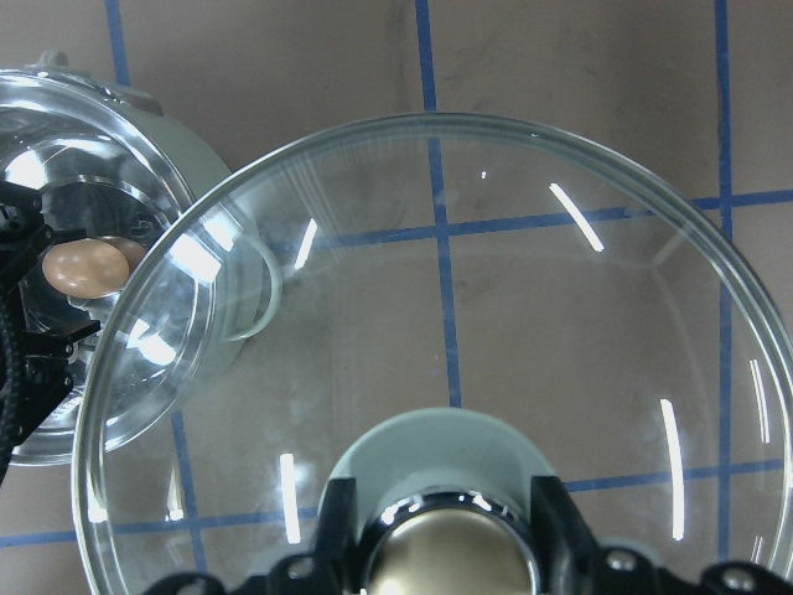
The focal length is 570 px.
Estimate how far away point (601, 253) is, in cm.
47.1
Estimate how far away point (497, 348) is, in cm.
48.7
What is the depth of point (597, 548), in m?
0.11
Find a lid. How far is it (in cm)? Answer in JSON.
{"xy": [497, 267], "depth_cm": 47.5}
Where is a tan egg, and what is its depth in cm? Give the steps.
Position in the image: (89, 269)
Opposite edges: (86, 239), (86, 298)
Span in pixels = 298 - 239 = 59 px
Actual span ≈ 4.0 cm
Depth = focal length * actual span / span in pixels = 570 * 4.0 / 59 = 38.6 cm
